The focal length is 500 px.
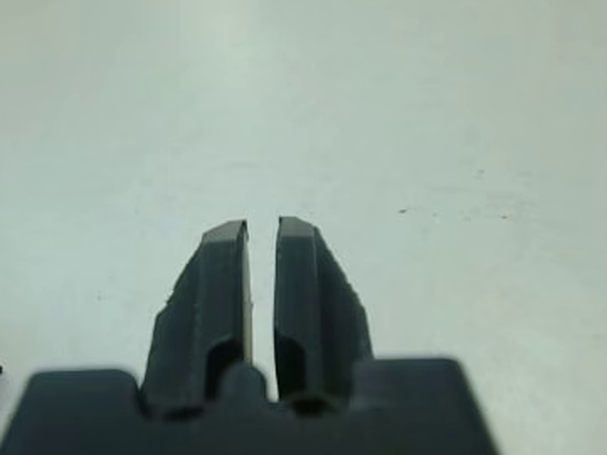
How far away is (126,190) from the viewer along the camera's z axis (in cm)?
27.0

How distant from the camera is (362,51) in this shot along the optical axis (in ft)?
1.122

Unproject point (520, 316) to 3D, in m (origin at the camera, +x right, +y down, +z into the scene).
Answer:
(0.074, 0.031, 0.178)

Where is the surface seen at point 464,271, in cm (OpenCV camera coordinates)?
(6.1, 1.7, 19.6)

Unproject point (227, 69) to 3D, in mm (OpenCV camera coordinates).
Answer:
(-54, -112, 357)

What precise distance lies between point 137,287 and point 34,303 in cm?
5.0

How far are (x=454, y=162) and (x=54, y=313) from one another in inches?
7.71

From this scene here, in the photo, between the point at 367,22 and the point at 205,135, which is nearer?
the point at 205,135

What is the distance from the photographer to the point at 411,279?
19.6 centimetres

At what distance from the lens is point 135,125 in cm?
32.3

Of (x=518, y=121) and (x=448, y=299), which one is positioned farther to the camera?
(x=518, y=121)

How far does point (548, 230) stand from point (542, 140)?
0.061 m

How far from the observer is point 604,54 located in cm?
29.0

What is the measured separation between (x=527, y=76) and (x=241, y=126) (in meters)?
0.160

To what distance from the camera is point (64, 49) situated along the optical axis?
44.7cm

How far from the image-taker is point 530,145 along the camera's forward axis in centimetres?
24.4

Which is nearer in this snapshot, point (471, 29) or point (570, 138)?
point (570, 138)

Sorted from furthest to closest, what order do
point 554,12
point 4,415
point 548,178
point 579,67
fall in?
point 554,12 > point 579,67 > point 548,178 > point 4,415

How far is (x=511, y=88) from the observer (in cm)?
28.1

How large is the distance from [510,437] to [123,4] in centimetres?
52.3

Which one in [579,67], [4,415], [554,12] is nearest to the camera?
[4,415]

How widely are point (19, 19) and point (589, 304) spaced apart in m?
0.609

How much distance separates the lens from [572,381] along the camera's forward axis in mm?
158
